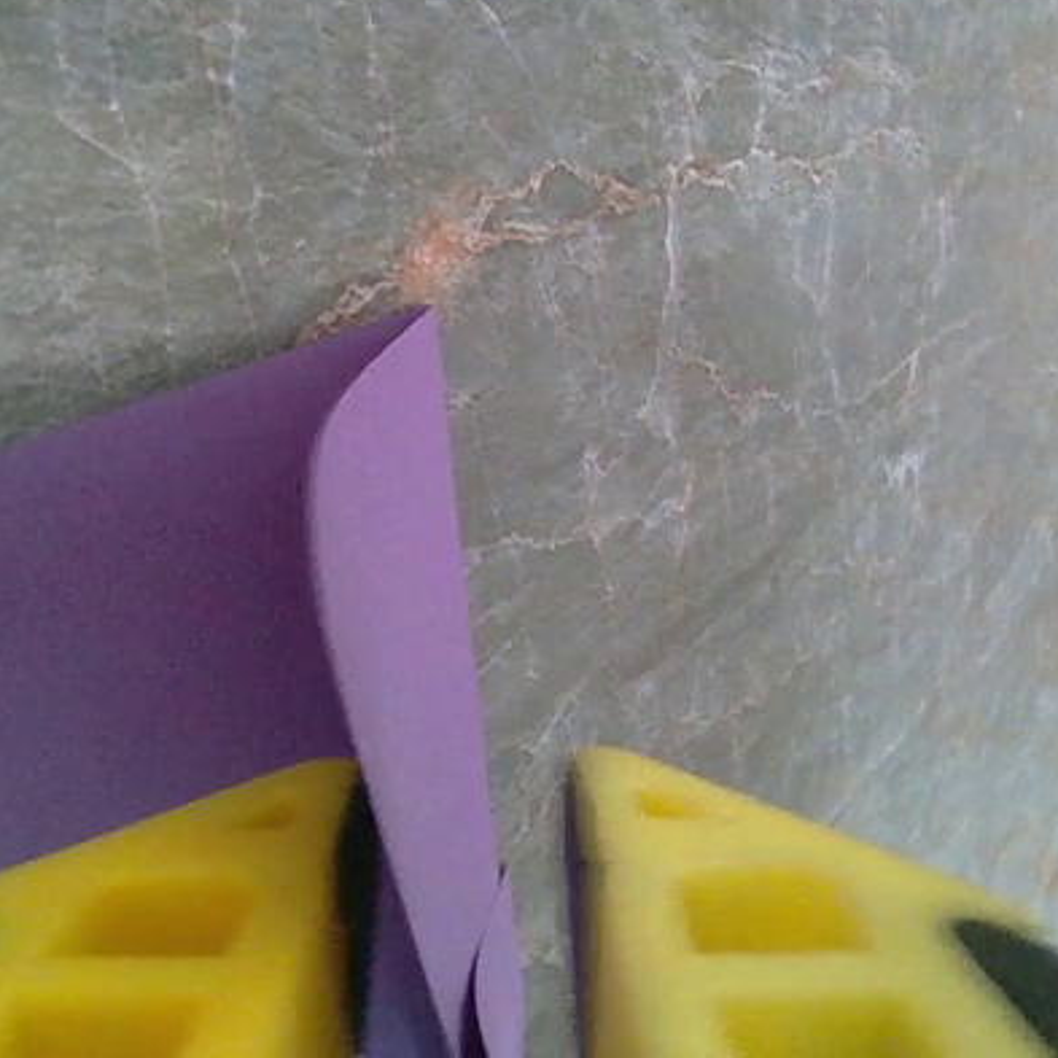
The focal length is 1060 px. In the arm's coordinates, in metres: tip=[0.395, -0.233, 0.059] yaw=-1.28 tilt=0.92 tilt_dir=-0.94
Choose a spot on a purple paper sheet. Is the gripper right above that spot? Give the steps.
Purple paper sheet: pixel (4, 655)
Where the gripper would land: (299, 732)
Error right in the image ~ -0.024 m
Error up in the image ~ 0.013 m
Image right, in the arm's axes = (cos(yaw), sin(yaw)) = (cos(-1.28), sin(-1.28)) = (0.287, -0.958)
Image up, in the arm's axes = (-sin(yaw), cos(yaw)) = (0.958, 0.287)
Move = error right * image right + error up * image up = -0.024 * (0.287, -0.958) + 0.013 * (0.958, 0.287) = (0.006, 0.027) m
Goal = tip + move = (0.395, -0.233) + (0.006, 0.027) = (0.401, -0.206) m
Length of the move = sqrt(0.006**2 + 0.027**2) = 0.028 m
Lined up (within 0.02 m)? 0.028 >= 0.02, so no
